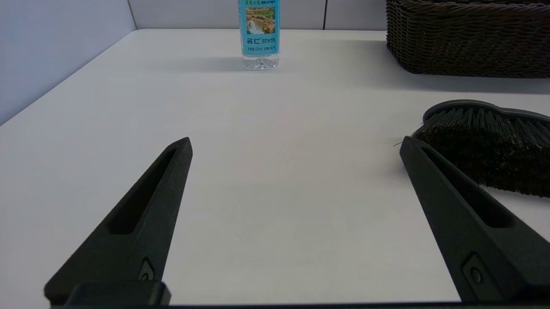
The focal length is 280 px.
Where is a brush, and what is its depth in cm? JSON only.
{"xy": [486, 145], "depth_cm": 22.5}
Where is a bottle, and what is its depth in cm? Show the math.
Pixel: (259, 34)
Edge pixels: (240, 34), (279, 34)
Apparent size = 279 − 240 = 39 px
Real size ≈ 5.5 cm
Distance from the camera = focal length × real size ÷ apparent size = 280 × 5.5 ÷ 39 = 39.5 cm
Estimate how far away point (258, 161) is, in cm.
27.1
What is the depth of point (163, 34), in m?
0.56
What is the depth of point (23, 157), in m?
0.27
